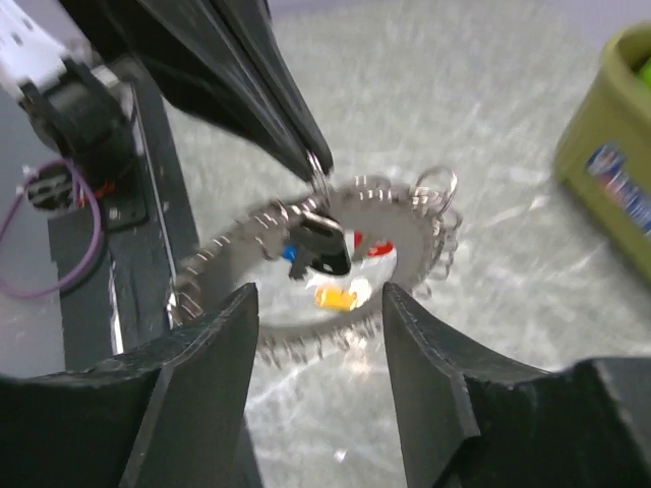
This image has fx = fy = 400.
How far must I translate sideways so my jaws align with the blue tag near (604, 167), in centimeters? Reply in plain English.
The sideways correction needed to align the end effector with the blue tag near (604, 167) is 30.0 centimeters right.
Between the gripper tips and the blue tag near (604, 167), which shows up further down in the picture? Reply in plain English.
The gripper tips are further down in the picture.
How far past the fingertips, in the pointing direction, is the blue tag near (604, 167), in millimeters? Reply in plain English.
Along where the gripper points, the separation between its tips and the blue tag near (604, 167) is 261 millimeters.
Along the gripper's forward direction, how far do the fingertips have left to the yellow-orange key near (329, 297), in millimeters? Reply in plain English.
For the fingertips to be even with the yellow-orange key near (329, 297), the arm must advance 153 millimeters.
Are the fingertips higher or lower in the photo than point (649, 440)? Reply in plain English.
In the photo, the fingertips appear higher than point (649, 440).
